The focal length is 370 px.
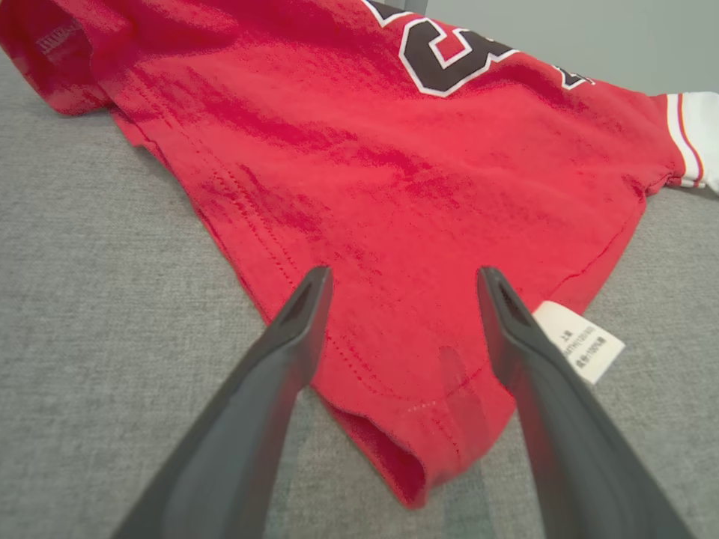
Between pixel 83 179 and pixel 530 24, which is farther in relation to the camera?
pixel 530 24

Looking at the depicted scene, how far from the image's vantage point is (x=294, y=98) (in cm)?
18.6

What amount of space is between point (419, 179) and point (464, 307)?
2.55 inches

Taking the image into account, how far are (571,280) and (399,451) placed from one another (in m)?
0.106

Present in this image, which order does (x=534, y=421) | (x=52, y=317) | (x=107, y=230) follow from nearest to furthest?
(x=534, y=421) → (x=52, y=317) → (x=107, y=230)

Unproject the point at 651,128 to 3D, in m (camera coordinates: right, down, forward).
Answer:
(0.201, -0.098, 0.227)

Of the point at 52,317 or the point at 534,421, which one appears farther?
the point at 52,317

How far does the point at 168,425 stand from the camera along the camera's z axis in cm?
10.8

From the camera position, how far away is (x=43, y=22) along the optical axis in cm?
16.5

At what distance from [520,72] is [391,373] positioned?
187mm

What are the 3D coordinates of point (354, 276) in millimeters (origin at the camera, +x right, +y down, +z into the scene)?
(-2, 2, 141)

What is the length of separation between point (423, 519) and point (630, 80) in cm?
88.9

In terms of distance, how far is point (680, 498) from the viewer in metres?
0.109

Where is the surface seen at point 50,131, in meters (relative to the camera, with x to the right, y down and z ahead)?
(-0.150, -0.067, 0.182)

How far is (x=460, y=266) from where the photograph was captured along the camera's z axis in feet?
0.494

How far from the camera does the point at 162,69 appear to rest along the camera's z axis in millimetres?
186

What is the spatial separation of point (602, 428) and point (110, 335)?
0.447ft

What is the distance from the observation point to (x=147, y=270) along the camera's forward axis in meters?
0.138

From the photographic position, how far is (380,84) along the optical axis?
0.654 ft

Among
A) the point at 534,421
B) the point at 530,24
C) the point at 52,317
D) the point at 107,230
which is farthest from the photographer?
the point at 530,24

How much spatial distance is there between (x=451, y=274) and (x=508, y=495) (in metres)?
0.079

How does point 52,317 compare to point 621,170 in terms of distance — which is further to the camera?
point 621,170

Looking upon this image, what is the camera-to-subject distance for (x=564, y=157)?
0.644 feet
